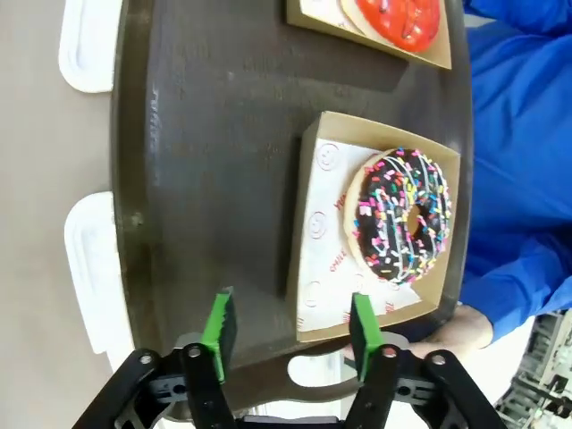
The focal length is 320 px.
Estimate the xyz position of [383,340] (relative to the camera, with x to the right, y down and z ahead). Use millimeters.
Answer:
(35, 43, 109)

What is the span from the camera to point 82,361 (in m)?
0.324

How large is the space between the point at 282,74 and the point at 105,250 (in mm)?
264

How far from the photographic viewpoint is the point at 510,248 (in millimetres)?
393

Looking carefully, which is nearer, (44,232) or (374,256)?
(374,256)

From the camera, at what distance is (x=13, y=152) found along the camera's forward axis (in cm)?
25.6

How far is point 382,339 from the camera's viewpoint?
0.110m

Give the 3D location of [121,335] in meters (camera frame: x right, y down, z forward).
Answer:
(-0.196, 0.136, 0.337)

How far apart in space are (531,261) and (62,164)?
0.575 metres

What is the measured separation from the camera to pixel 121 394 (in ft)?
0.256

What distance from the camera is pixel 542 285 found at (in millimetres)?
321

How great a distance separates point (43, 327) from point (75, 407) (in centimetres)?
12.8

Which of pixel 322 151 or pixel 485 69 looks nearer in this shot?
pixel 322 151

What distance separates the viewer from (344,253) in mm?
190

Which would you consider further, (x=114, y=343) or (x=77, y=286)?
(x=114, y=343)

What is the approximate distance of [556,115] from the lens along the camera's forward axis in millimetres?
283

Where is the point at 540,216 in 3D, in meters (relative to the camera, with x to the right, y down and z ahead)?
(0.346, -0.007, 0.348)

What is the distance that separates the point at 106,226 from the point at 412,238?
29.4 cm

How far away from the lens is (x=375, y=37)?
7.48 inches

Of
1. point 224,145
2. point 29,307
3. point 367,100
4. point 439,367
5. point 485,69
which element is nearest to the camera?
point 439,367

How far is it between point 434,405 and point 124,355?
1.203ft

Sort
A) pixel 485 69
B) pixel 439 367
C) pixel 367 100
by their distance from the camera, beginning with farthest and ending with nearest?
pixel 485 69 > pixel 367 100 > pixel 439 367

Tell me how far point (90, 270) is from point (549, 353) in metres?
4.662
